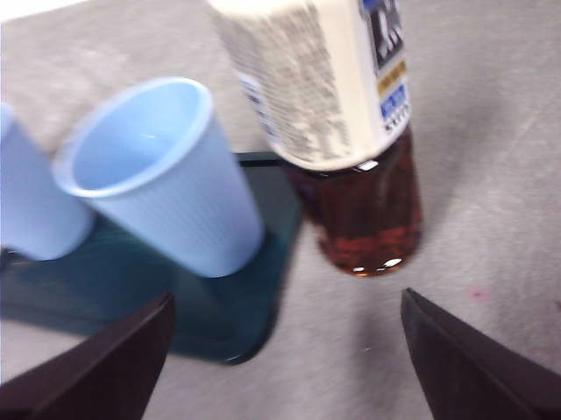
The photo places pixel (114, 316) at a depth of 27.3cm.
The depth of pixel (15, 85) is 59.5cm.
The distance of pixel (14, 227) from pixel (15, 85) is about 42.8cm.
Pixel (60, 211) is at a depth of 30.4cm.
Straight-line distance, pixel (60, 211) to pixel (289, 312): 19.6cm.
